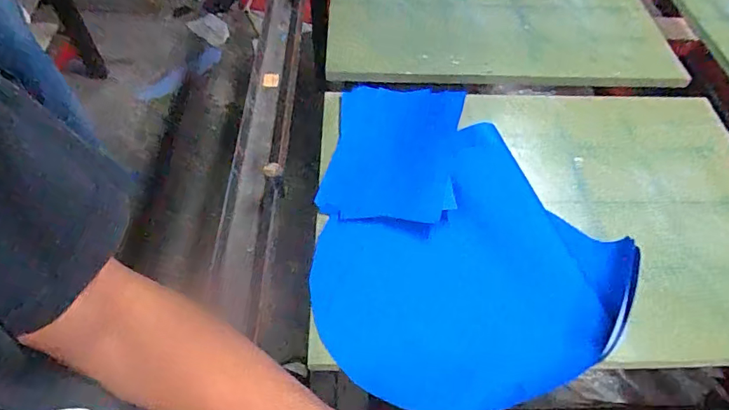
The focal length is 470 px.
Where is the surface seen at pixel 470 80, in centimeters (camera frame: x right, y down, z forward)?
(19.1, -22.3, 84.3)

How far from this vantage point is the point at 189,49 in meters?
2.126

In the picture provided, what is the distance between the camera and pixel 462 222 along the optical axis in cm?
65.3

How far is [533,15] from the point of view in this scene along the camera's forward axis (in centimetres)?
110.2

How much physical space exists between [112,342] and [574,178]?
0.630 metres

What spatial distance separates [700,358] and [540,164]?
32.1cm

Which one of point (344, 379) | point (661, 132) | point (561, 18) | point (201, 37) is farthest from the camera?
point (201, 37)

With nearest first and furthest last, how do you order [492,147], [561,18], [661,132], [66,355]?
1. [66,355]
2. [492,147]
3. [661,132]
4. [561,18]

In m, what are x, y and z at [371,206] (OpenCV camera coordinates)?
(0.012, 0.003, 0.777)

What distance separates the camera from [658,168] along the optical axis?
0.708 metres

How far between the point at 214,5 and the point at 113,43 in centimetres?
43.7

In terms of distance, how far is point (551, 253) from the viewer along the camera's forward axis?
22.45 inches

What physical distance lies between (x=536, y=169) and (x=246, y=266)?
1.453ft

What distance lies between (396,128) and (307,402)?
50.1 cm

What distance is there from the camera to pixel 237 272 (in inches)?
23.88

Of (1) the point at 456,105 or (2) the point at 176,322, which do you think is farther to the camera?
(1) the point at 456,105

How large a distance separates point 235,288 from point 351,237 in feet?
0.533

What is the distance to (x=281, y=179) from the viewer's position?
61.2 cm

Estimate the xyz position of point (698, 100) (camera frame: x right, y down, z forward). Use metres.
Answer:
(0.578, -0.180, 0.803)

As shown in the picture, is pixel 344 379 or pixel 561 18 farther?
pixel 561 18

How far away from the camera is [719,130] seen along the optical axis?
74.6 centimetres

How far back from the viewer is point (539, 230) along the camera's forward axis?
0.589 meters
